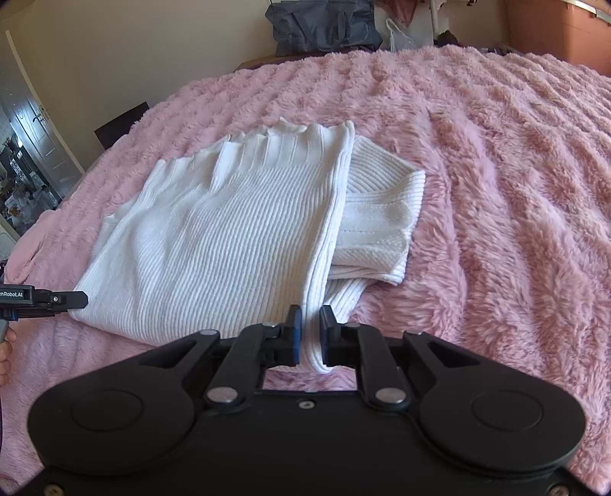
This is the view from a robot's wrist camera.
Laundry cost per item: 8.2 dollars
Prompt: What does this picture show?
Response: A black gripper is holding the edge of a white ribbed knit garment that lies partly folded on a fluffy pink blanket.

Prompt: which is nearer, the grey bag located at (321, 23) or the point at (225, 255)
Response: the point at (225, 255)

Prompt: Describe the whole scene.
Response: A bed-like surface covered with a fluffy pink blanket fills most of the view, with a white ribbed knit garment lying on it. A black gripper is in the foreground, and part of a second one, with a hand near it, is at the left edge. In the background are a dark bag, a plain wall, a doorway on the left and an orange-brown box-like object on the right.

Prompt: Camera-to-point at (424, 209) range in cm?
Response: 22.4 cm

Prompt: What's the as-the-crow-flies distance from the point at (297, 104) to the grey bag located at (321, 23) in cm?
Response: 100.0 cm

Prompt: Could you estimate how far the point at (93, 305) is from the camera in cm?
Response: 23.9 cm

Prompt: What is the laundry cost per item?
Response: The laundry cost is 8.2 dollars per item.

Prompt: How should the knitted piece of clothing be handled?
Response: Grip it lightly by the edge and move it slowly so the knit doesn't stretch or snag.

